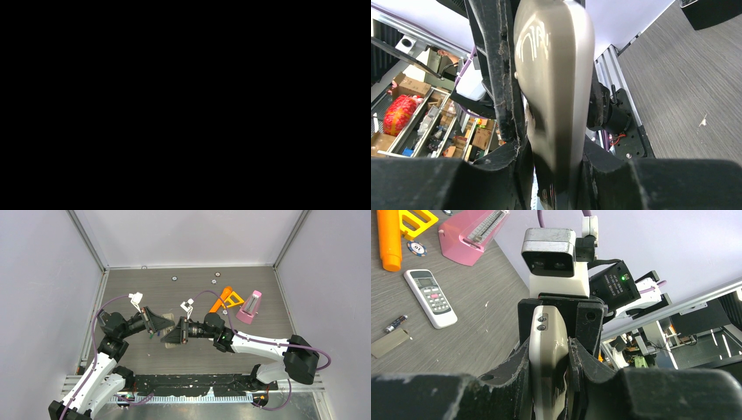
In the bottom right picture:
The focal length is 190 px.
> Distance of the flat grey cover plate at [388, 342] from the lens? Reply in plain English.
Around 31.0 centimetres.
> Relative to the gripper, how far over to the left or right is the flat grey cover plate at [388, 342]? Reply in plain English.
Looks like 27.5 centimetres to the left.
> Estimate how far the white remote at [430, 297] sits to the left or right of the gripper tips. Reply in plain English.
Something like 26.2 centimetres to the left.
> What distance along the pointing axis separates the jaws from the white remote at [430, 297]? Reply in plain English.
Around 20.2 centimetres to go.
